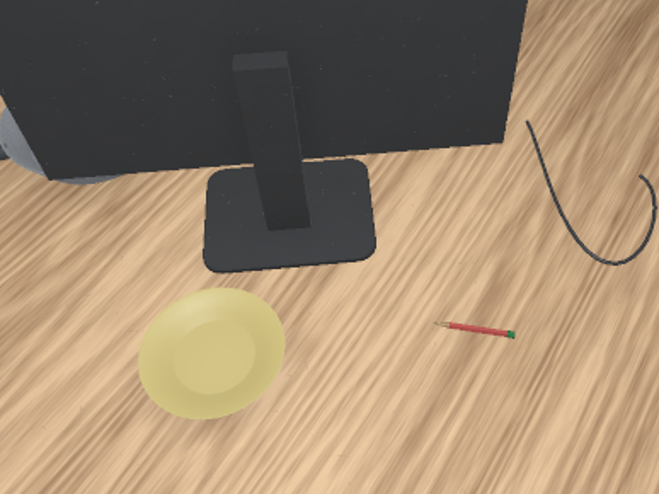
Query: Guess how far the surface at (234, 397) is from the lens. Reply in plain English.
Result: The camera is 832 millimeters from the surface at (234, 397).
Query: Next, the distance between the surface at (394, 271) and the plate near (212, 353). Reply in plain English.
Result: Estimated: 240 millimeters.
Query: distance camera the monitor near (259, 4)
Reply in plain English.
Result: Maybe 709 millimeters.
